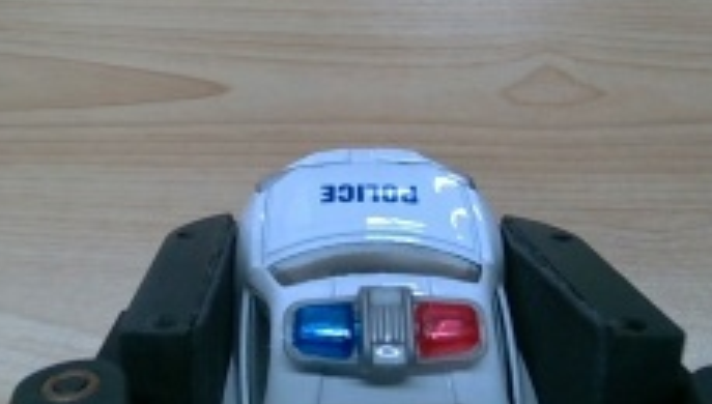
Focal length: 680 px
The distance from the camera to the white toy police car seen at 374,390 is six centimetres.
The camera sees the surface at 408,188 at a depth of nine centimetres.
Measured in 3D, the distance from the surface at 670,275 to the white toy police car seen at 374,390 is nine centimetres.
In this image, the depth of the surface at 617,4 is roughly seventeen centimetres.
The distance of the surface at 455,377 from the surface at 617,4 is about thirteen centimetres.
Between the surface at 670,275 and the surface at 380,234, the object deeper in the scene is the surface at 670,275.
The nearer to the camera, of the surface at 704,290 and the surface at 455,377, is the surface at 455,377.
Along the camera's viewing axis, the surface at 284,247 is eight centimetres out.
